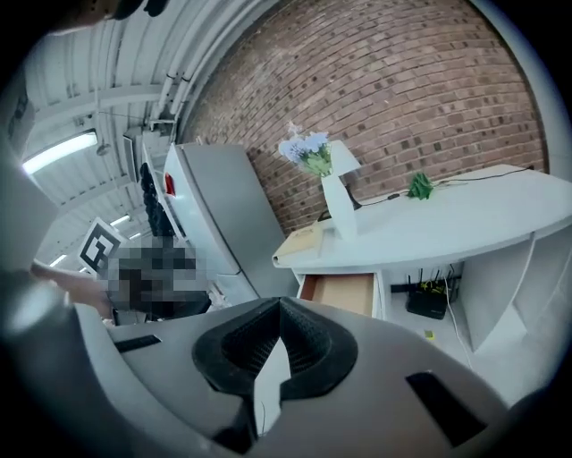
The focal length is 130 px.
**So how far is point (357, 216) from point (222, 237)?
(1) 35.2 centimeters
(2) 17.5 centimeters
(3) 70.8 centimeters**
(3) 70.8 centimeters

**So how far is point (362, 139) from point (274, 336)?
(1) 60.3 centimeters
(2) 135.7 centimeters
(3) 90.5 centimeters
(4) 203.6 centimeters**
(3) 90.5 centimeters

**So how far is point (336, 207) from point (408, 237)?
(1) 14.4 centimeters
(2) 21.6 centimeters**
(2) 21.6 centimeters

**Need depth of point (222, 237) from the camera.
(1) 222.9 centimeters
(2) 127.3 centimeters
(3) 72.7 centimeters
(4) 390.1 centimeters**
(3) 72.7 centimeters

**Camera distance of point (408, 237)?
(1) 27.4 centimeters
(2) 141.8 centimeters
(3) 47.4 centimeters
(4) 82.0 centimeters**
(1) 27.4 centimeters

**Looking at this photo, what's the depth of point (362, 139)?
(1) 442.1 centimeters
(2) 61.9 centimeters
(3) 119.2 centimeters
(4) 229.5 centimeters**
(2) 61.9 centimeters

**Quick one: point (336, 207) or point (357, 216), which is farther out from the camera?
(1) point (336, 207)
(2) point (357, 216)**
(2) point (357, 216)

